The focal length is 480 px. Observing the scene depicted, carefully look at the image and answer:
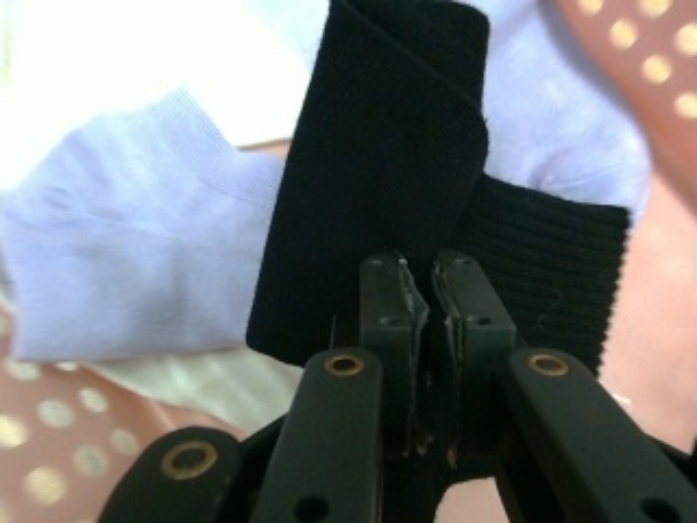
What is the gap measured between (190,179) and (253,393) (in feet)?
0.233

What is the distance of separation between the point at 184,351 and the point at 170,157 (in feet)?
0.203

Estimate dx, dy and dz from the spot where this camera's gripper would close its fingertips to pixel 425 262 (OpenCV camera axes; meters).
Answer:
(0.004, -0.006, 0.006)

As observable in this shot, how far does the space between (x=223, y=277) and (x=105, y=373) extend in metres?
0.045

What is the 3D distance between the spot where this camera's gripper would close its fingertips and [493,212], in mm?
28

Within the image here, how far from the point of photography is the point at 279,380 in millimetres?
154

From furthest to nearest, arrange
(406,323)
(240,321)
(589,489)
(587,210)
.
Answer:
(240,321) > (587,210) > (406,323) > (589,489)

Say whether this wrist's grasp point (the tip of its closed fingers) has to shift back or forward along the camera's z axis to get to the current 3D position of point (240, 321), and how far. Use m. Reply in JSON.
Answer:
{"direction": "forward", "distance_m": 0.039}

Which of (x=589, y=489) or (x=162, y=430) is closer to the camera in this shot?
(x=589, y=489)

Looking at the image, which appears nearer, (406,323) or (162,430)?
(406,323)

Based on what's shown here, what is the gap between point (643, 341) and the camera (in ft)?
0.498

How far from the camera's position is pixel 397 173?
111 mm

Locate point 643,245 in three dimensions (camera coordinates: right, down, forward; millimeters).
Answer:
(100, -6, 155)

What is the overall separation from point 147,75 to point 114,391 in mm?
105

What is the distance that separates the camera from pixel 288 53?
0.165 metres

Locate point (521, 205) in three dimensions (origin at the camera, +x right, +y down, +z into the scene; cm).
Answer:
(4.2, -1.4, 11.3)

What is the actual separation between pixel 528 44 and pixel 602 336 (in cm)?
10.0

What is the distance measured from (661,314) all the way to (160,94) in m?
0.184

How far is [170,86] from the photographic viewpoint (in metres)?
0.164

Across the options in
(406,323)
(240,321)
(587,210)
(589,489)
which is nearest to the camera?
(589,489)

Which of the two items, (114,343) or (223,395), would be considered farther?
(223,395)

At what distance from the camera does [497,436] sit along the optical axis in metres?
0.077

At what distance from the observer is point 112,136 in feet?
0.515

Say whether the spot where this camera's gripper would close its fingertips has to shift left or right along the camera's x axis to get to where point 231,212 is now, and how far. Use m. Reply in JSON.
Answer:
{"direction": "left", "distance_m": 0.051}

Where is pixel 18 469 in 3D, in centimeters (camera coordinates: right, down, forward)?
(-7.1, 4.5, 10.6)

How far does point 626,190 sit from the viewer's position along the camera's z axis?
0.488 ft

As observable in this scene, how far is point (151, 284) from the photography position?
0.465 ft
